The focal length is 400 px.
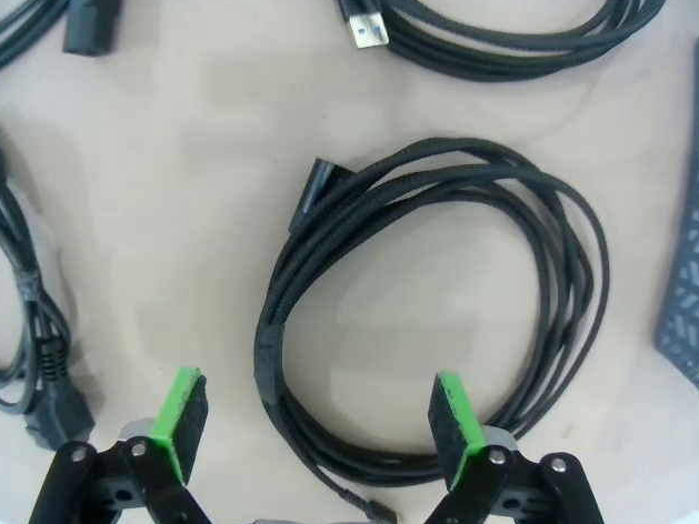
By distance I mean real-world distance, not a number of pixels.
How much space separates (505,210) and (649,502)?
0.344 metres

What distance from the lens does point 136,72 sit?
0.136 m

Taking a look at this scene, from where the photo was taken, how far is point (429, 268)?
16.9 cm

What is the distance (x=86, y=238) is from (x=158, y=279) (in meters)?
0.040

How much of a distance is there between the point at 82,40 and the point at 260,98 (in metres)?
0.078

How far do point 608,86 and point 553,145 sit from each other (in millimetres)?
45

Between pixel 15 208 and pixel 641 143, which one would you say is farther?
pixel 641 143

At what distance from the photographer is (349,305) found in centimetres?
17.2

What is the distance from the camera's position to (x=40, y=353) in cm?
14.2

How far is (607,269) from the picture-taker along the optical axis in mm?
173

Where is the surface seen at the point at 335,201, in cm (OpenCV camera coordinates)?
(-0.5, -2.1, 14.1)

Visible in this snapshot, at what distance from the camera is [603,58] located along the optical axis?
145mm

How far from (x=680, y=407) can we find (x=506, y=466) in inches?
10.19

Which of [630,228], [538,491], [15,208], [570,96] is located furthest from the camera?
[630,228]

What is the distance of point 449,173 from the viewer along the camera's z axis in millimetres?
141

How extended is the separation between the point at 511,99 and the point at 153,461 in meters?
0.178

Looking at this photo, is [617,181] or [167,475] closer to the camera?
[167,475]

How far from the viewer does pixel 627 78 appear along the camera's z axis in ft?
0.484

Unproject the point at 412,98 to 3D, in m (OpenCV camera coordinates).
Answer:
(0.025, -0.064, 0.148)

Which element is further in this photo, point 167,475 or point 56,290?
point 56,290

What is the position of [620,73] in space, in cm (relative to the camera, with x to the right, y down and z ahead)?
(12.9, -9.1, 14.7)

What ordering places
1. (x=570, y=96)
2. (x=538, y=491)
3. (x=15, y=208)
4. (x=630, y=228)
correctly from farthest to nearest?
(x=630, y=228) > (x=570, y=96) > (x=15, y=208) > (x=538, y=491)

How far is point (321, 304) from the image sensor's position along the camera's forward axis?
0.171m
